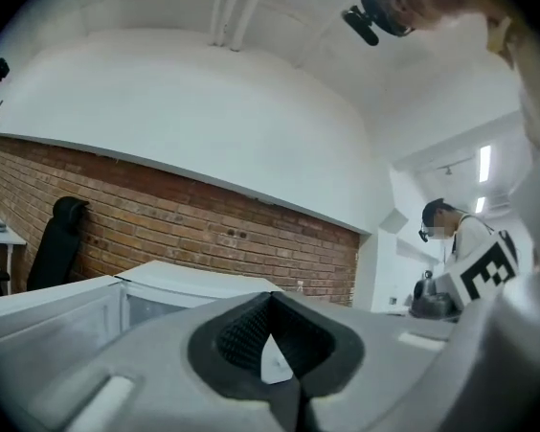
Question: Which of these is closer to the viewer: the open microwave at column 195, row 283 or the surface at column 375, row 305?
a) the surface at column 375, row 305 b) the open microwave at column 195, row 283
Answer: b

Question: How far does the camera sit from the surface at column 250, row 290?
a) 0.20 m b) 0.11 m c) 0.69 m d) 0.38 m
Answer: d

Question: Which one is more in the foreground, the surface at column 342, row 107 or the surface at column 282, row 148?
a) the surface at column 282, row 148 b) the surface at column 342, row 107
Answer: a

